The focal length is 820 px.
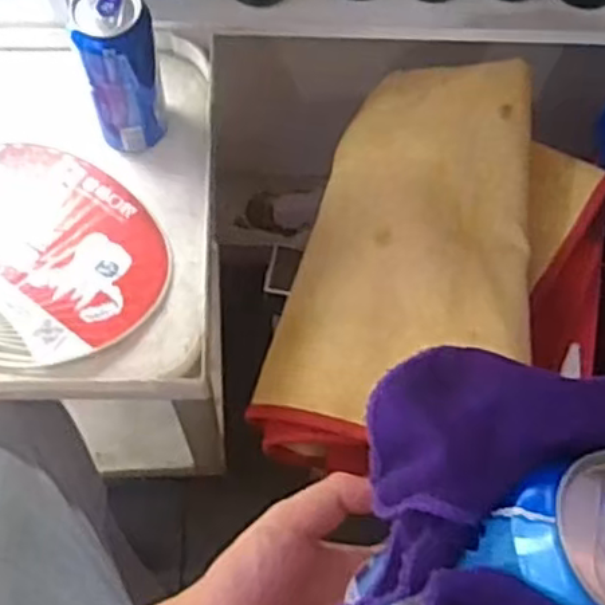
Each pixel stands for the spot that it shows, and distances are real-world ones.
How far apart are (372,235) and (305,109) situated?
40.5 centimetres

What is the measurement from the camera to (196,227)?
28.37 inches

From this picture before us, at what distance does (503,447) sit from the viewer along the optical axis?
0.28m

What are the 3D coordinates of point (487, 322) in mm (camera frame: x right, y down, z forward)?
(159, 15, 726)

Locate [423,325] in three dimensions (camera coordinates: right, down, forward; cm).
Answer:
(10.4, 1.7, 72.8)

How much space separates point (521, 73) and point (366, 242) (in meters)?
0.23

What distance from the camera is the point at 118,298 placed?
0.69 m

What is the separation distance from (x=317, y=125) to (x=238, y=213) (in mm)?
230

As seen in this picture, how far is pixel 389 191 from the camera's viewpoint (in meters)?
0.77

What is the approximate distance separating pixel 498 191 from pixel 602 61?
37.7 cm

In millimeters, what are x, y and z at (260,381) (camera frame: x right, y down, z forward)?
(-39, 70, 764)

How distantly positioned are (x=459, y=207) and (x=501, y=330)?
12.5cm

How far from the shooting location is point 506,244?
763mm

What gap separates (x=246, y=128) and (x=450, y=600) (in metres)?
0.93

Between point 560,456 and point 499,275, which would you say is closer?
point 560,456

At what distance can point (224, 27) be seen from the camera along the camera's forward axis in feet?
2.50

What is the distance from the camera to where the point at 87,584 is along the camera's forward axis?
65.9 cm

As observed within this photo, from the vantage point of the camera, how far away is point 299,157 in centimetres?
115.1

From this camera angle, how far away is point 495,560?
0.27m
